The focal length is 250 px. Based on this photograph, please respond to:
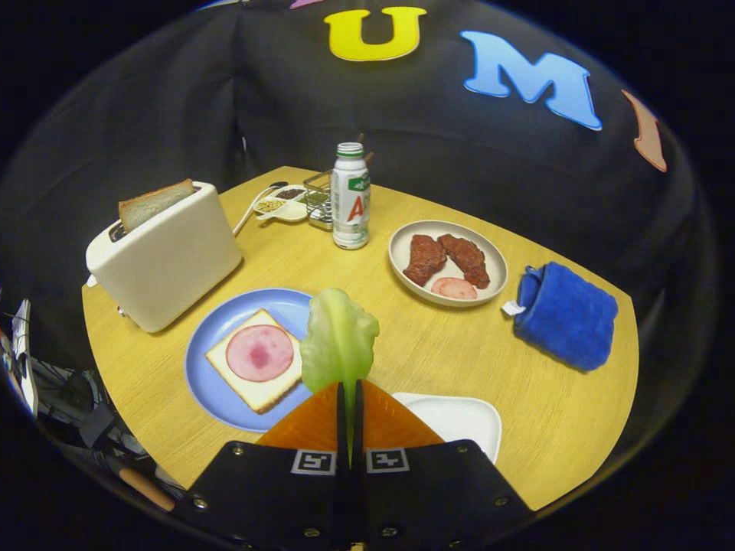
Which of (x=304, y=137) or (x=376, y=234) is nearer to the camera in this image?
(x=376, y=234)

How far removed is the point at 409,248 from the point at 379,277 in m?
0.095

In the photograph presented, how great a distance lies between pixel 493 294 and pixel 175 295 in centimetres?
46.5

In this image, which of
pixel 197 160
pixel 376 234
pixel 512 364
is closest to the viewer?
pixel 512 364

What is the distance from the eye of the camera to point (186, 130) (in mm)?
597

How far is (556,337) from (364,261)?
0.342 meters

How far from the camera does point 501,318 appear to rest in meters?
0.344

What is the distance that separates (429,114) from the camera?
0.508 metres

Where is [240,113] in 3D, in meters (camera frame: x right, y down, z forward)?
(-0.493, -0.760, 0.701)

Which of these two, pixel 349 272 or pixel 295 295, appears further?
pixel 349 272

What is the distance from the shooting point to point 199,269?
1.019 feet

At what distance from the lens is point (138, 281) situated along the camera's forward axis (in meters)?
0.219

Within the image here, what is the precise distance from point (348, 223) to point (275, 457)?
38.5 cm

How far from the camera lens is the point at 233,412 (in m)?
0.204

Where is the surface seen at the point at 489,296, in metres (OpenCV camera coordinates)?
(0.179, 0.033, 0.335)

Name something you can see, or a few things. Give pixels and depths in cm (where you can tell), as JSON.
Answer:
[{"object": "desk", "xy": [544, 428]}, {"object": "blue plate", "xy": [215, 398], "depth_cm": 21.3}, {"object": "white tray", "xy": [459, 419], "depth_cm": 21.7}, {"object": "bread", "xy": [253, 360], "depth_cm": 24.3}, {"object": "leafy greens", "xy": [338, 343], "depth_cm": 14.8}, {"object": "toaster", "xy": [166, 256], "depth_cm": 25.0}]

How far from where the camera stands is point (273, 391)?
0.726ft

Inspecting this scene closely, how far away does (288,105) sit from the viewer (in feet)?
2.037
